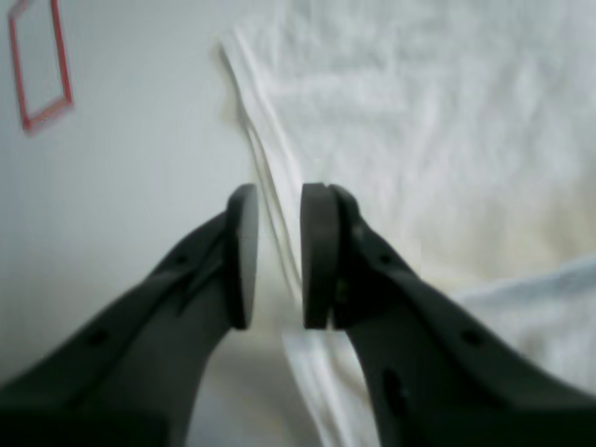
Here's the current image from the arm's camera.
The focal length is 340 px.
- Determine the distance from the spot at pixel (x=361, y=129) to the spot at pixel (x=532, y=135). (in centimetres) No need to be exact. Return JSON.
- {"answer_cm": 10}
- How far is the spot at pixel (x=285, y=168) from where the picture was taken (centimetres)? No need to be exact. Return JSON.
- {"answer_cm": 24}
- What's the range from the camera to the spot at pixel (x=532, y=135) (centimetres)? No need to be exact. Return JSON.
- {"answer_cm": 19}
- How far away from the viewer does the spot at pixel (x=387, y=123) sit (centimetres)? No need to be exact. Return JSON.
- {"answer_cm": 22}
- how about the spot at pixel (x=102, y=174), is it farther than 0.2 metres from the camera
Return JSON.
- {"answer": true}
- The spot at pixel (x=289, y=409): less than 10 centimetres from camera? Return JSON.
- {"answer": false}
